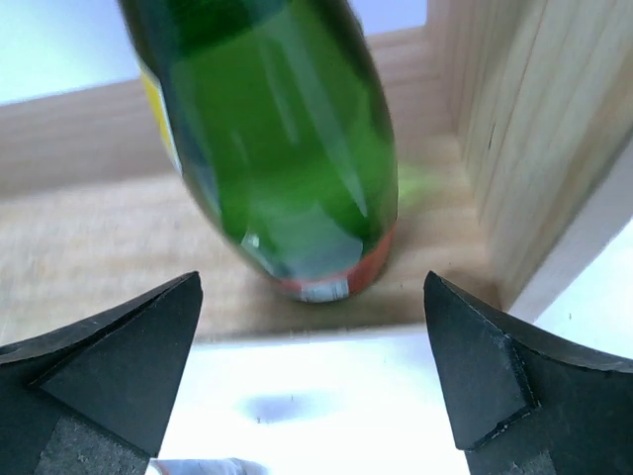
Which object, the point at 58,301 or the point at 231,435, has more distance to the camera?
Answer: The point at 231,435.
Work out how far the point at 19,106 is from the point at 235,307. A rough figure will do.
Answer: 250mm.
closer to camera: the point at 19,106 or the point at 235,307?
Answer: The point at 235,307.
Of the point at 212,71 and the point at 362,105, is the latter farther from the camera? True or false?
Answer: True.
please estimate depth for the point at 541,225
A rough figure will do.
Answer: 113mm.
